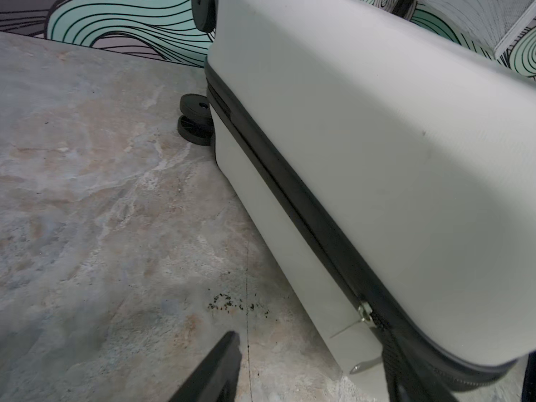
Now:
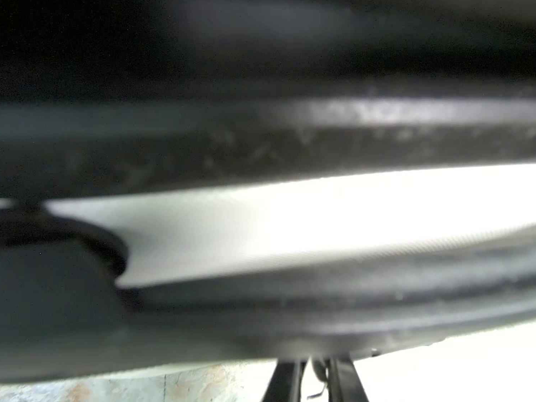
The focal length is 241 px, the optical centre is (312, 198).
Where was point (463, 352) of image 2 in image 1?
hidden
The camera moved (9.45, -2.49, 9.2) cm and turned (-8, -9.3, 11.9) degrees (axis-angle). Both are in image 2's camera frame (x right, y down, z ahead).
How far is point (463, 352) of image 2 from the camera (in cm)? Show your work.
In image 1: hidden, so can't triangulate
Depth ≈ 19.3 cm
